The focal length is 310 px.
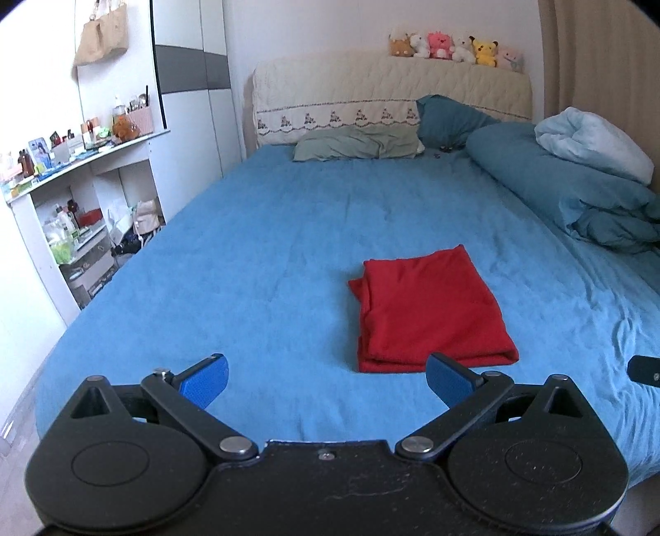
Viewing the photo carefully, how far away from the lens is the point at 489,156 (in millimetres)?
1053

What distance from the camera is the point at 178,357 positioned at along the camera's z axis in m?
0.430

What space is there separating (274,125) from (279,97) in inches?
7.50

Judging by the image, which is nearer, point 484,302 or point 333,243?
point 484,302

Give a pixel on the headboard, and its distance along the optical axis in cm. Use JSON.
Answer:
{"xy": [371, 83], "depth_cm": 154.3}

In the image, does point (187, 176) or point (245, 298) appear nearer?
point (245, 298)

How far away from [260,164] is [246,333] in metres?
1.166

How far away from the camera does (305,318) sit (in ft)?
1.606

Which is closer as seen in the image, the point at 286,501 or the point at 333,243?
the point at 286,501

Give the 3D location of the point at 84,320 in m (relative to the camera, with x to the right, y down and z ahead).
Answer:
(-0.514, 0.074, 0.502)

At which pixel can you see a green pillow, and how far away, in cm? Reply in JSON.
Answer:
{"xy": [355, 142], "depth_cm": 139.7}

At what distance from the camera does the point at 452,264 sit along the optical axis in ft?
1.793

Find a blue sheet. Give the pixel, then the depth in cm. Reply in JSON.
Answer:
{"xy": [289, 231], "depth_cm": 76.7}

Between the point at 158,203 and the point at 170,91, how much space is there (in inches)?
21.73

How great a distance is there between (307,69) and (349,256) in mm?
1543

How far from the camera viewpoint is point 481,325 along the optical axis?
430 mm

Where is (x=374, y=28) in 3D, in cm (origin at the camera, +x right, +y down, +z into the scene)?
(29.2, -160.1, 141.0)

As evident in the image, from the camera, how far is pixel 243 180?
3.887 ft

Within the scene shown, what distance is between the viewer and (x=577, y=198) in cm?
59.8

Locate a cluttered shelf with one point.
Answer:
[78, 165]

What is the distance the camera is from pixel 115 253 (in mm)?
1146
